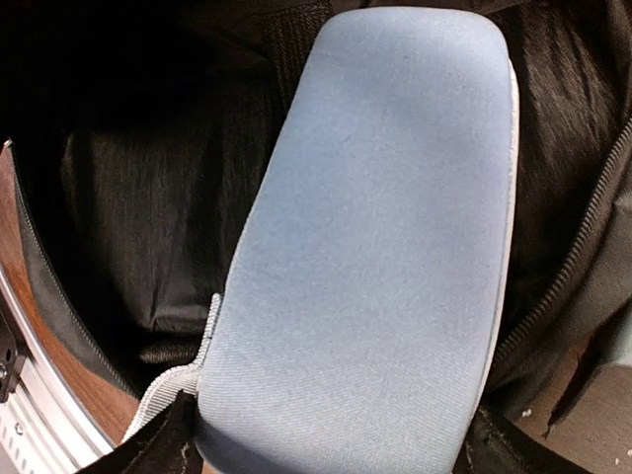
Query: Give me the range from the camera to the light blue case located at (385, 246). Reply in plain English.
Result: Seen from the camera, the light blue case located at (385, 246) lies at a depth of 8.5 centimeters.
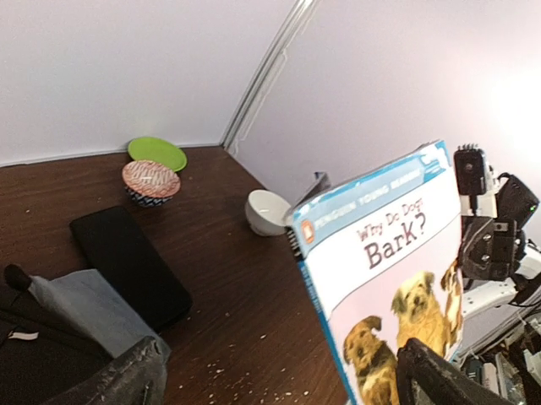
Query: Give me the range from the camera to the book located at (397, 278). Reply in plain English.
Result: Seen from the camera, the book located at (397, 278) lies at a depth of 17.3 centimeters.
